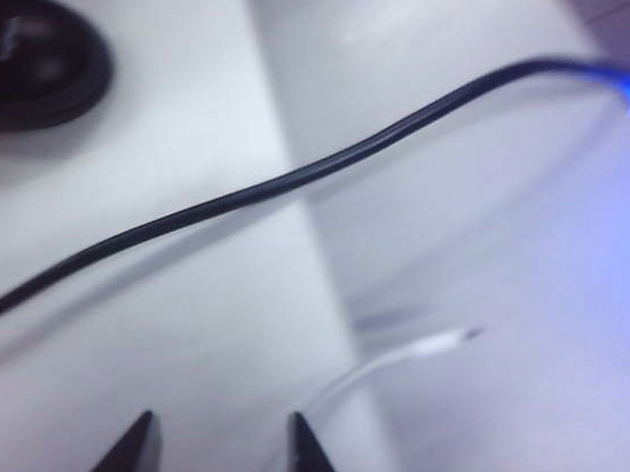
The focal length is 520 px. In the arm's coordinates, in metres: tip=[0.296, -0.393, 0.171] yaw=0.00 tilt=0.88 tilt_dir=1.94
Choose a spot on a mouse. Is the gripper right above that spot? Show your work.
Mouse: at (13, 62)
Spot straight below the gripper: (348, 400)
Offset right in the picture ≈ -0.128 m
Offset up in the picture ≈ 0.129 m
Picture right, in the arm's axes = (cos(yaw), sin(yaw)) = (cos(0.00), sin(0.00)) = (1.000, 0.000)
Picture up, in the arm's axes = (-sin(yaw), cos(yaw)) = (0.000, 1.000)
Move = offset right · picture right + offset up · picture up = -0.128 · (1.000, 0.000) + 0.129 · (0.000, 1.000) = (-0.128, 0.129) m
Target = tip + move = (0.296, -0.393) + (-0.128, 0.129) = (0.168, -0.264) m
Length of the move = √((-0.128)² + 0.129²) = 0.182 m
Lined up (within 0.02 m)? 0.182 ≥ 0.02, so no
